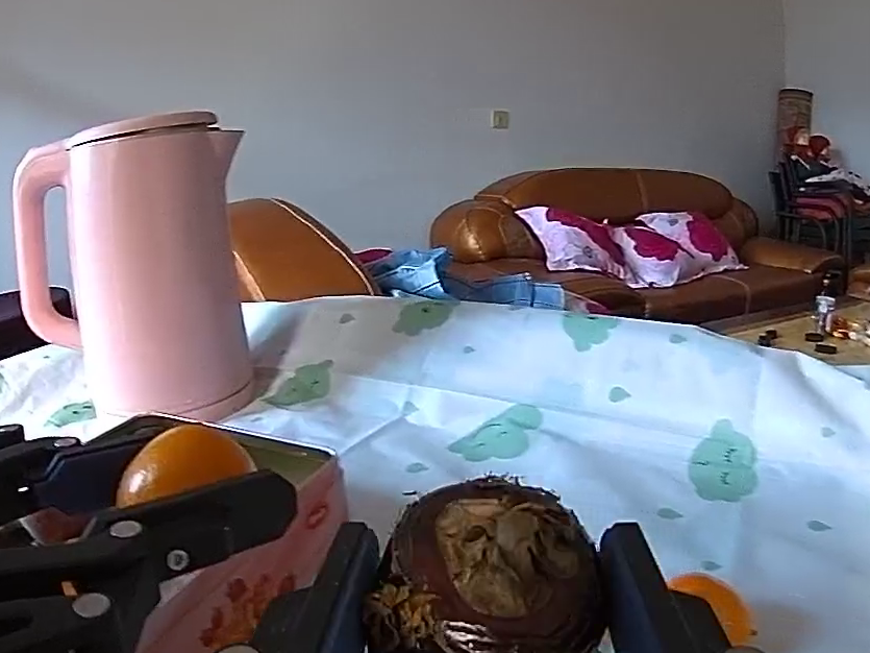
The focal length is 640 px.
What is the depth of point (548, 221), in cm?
262.4
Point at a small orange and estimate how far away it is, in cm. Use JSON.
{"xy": [184, 458], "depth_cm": 14.9}
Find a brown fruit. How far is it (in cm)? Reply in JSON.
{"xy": [486, 604], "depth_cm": 10.0}
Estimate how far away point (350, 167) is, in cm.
261.1
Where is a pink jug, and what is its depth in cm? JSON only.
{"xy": [155, 298], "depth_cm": 41.1}
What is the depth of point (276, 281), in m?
1.363
